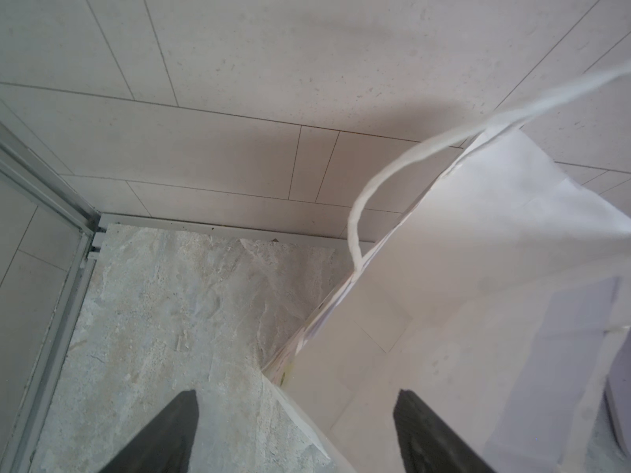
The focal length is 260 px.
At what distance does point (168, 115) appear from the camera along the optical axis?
0.852 ft

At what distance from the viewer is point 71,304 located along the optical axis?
1.069 ft

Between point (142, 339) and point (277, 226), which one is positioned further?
point (277, 226)

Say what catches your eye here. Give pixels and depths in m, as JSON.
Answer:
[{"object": "floor", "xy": [191, 339], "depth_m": 0.337}]

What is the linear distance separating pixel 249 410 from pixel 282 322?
11.0 centimetres

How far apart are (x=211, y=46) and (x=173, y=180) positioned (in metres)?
0.180

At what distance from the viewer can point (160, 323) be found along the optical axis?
33.7 centimetres

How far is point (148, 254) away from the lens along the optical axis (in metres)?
0.369

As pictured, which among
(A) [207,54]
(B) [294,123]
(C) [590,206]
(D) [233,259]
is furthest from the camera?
(D) [233,259]

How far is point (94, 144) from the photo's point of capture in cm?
28.2

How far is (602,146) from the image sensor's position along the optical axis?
0.301 metres

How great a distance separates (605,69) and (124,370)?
1.779 feet

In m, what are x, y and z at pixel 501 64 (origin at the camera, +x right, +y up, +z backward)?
(0.145, 0.126, -0.227)

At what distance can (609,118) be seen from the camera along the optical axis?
0.271 m

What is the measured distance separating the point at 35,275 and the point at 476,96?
1.666ft

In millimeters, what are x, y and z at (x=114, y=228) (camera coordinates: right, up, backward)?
(-301, 11, -374)

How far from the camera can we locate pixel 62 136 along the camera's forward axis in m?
0.267

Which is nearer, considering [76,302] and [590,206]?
[590,206]
